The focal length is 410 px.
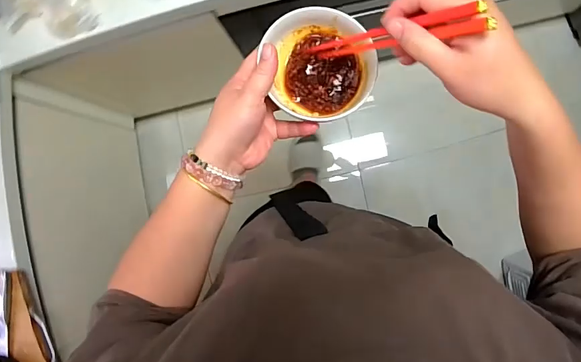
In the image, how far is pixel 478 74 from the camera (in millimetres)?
240

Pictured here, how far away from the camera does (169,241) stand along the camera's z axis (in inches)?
14.93

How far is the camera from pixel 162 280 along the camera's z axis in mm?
381

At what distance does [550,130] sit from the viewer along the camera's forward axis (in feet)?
0.83

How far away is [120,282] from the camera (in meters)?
0.38

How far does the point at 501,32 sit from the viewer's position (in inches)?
8.94

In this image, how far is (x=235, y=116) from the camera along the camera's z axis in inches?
14.41
